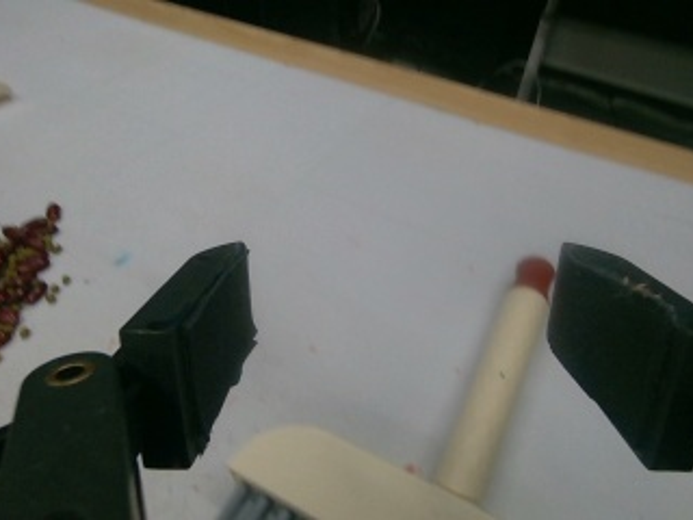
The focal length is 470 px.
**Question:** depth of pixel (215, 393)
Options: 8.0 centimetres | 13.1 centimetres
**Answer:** 8.0 centimetres

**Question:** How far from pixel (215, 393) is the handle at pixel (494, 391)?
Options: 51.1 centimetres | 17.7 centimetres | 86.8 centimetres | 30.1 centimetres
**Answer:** 17.7 centimetres

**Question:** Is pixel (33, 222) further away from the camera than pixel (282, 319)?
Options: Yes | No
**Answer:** Yes

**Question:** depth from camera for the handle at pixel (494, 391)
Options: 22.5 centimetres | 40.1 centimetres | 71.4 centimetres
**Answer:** 22.5 centimetres

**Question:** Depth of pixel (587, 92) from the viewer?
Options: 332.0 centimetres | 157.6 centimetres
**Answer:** 157.6 centimetres

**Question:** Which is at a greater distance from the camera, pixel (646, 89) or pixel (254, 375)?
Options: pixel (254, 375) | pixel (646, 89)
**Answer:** pixel (646, 89)

